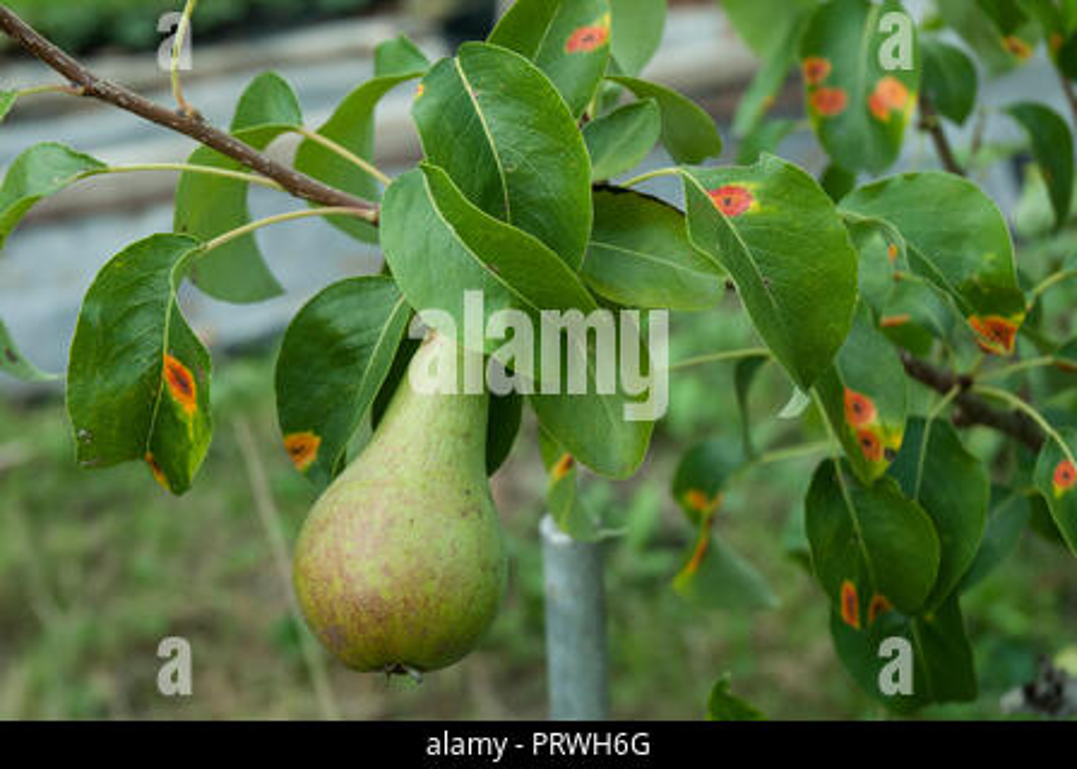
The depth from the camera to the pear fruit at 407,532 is 21.2 inches.
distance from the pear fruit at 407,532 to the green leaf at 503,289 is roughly 3.1 inches
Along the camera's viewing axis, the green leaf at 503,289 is 20.3 inches out.
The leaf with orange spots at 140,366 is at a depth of 22.0 inches.
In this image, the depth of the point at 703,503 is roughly 30.3 inches.
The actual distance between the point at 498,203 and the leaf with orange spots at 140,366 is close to 4.7 inches.
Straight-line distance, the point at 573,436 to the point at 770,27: 12.8 inches.
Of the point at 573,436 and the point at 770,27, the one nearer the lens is the point at 573,436.
